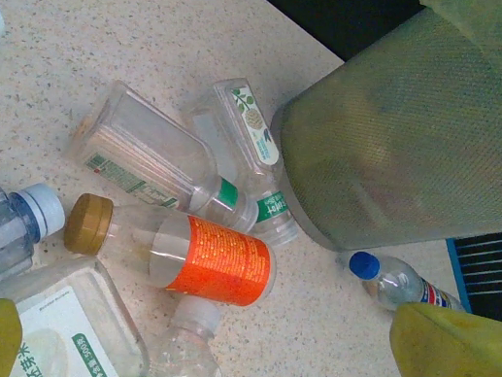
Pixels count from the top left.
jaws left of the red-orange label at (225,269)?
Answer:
yes
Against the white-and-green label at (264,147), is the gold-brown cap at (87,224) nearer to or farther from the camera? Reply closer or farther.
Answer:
closer
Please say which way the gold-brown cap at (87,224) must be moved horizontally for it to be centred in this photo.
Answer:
right
